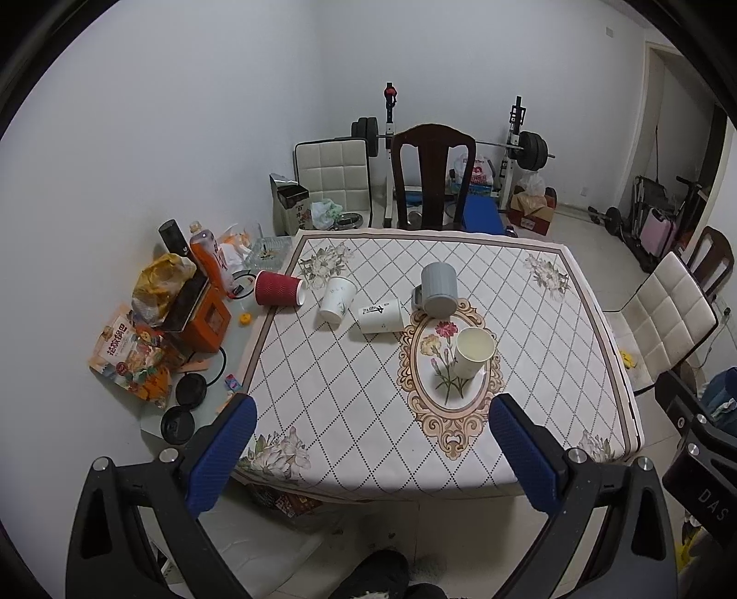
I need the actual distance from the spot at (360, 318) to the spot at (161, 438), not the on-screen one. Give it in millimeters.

Close to 537 millimeters.

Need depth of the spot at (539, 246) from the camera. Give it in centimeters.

I'd say 80.0 centimeters.

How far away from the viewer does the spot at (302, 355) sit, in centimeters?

About 59.1 centimeters.

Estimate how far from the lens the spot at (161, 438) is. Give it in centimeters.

Roughly 45.9 centimeters.

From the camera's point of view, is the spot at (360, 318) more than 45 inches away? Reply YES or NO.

NO

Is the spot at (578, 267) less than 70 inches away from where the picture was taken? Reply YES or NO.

YES

